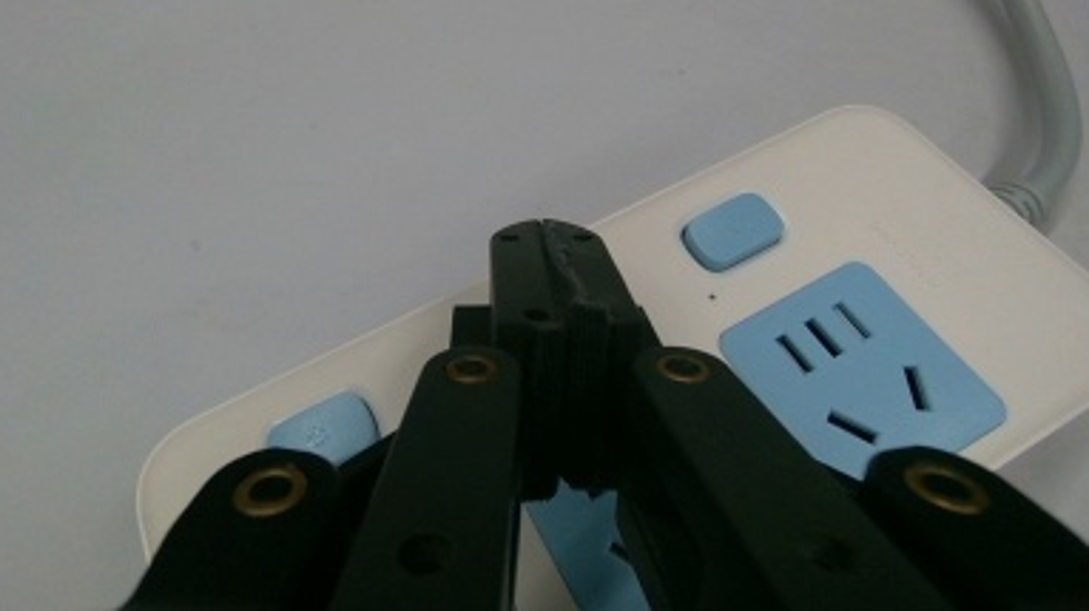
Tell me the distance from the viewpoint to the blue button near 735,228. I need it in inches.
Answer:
4.6 in
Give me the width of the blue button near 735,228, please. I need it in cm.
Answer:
1.2 cm
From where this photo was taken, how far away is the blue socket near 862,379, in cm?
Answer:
10.3 cm
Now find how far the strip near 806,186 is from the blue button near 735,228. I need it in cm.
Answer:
2.0 cm
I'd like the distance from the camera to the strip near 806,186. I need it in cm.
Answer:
12.3 cm
